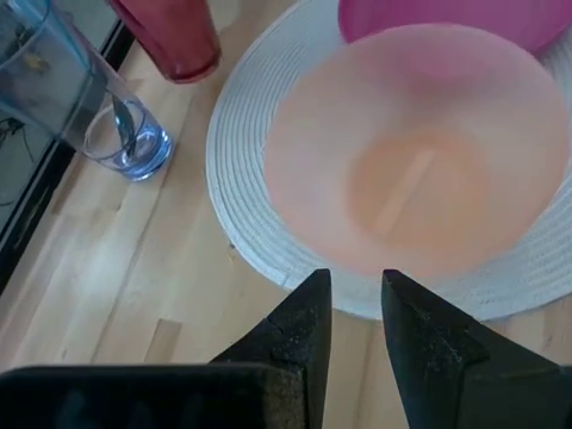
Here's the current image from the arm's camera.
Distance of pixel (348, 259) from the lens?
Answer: I'd estimate 23.2 centimetres.
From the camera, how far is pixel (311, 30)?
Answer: Approximately 38.2 centimetres.
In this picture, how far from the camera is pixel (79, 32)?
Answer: 29.7 centimetres, roughly.
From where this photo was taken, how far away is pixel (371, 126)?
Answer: It's 29.1 centimetres away.
